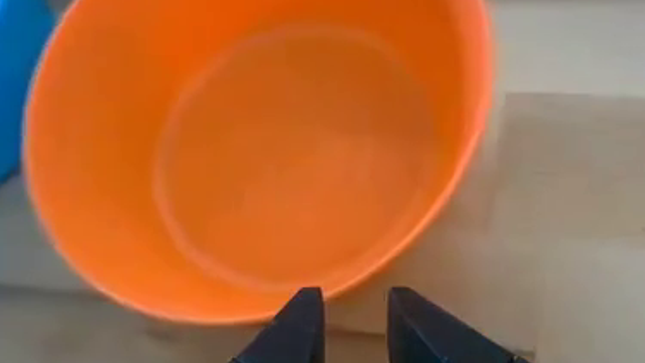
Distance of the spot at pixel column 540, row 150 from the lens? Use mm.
162
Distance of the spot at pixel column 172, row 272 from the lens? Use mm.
157
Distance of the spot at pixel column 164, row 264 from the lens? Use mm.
158
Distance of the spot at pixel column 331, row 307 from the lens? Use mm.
160
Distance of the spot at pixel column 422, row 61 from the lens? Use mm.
160
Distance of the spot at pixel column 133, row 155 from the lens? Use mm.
173
